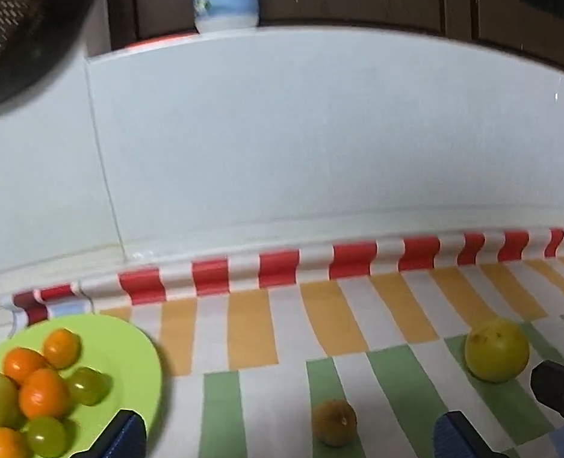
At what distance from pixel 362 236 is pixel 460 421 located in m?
0.290

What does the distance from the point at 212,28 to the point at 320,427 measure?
1.088ft

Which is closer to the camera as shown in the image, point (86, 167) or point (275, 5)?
point (86, 167)

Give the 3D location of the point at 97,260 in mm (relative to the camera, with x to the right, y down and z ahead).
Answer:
(-191, 25, 351)

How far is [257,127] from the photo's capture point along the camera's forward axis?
32.8cm

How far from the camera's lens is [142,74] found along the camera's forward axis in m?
0.293

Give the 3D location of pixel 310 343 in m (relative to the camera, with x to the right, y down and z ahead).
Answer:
(0.023, 0.091, 0.285)

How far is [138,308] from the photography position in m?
0.346

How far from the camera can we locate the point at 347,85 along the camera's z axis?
322mm

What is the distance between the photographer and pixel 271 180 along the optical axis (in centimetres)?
35.0

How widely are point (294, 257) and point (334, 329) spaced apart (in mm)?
82

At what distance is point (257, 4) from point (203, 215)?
214 millimetres

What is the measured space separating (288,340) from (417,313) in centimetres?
12.0

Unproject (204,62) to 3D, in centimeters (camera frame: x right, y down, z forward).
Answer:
(-6.6, -14.9, 29.8)

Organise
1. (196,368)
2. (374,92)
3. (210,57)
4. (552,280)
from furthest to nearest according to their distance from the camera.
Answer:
(552,280) > (374,92) > (210,57) > (196,368)

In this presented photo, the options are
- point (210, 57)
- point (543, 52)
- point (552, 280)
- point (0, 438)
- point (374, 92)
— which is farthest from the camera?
point (543, 52)

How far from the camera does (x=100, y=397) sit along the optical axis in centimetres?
22.3

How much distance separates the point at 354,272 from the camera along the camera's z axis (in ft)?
1.222

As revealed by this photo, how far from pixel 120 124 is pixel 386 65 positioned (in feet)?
0.808

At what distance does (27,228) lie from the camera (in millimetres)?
325

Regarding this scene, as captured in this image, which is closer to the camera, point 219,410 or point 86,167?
point 219,410

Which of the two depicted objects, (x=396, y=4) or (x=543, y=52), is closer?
(x=396, y=4)

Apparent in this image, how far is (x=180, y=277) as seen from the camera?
0.341 meters
